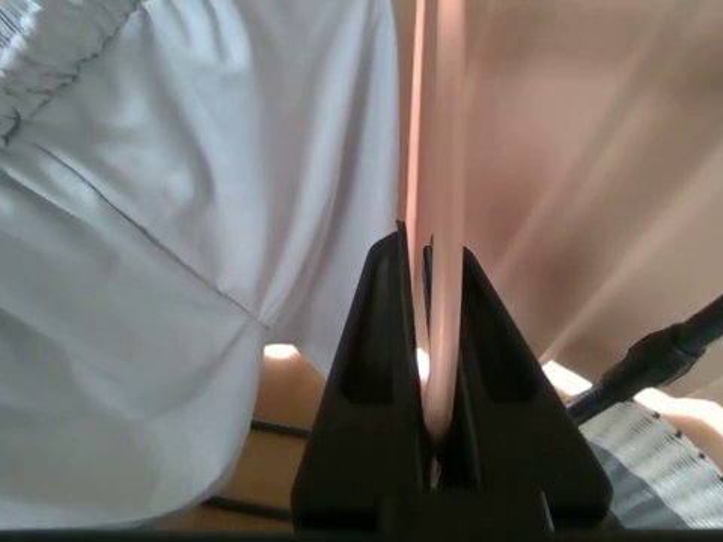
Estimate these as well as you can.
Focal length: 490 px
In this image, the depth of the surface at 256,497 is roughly 902 millimeters.
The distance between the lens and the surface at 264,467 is 928 millimeters.
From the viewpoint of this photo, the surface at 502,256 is 721 millimeters away.
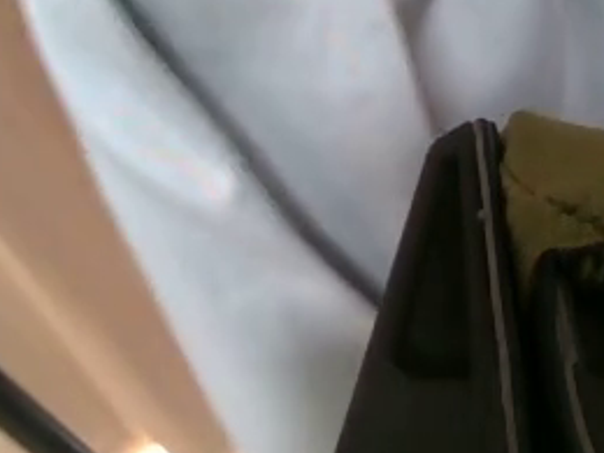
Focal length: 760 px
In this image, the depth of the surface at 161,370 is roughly 840 millimeters.
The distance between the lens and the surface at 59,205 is 661 millimeters.
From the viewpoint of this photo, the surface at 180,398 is 880 millimeters away.
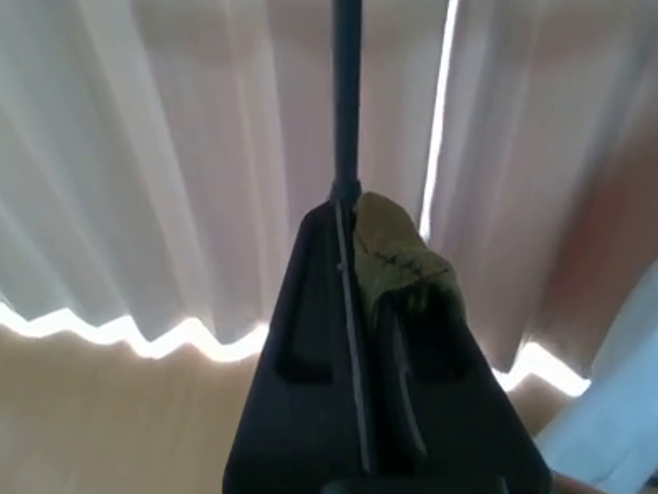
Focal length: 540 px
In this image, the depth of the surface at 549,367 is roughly 1105 millimeters.
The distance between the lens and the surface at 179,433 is 1148 millimeters.
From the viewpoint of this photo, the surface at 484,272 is 860 millimeters away.
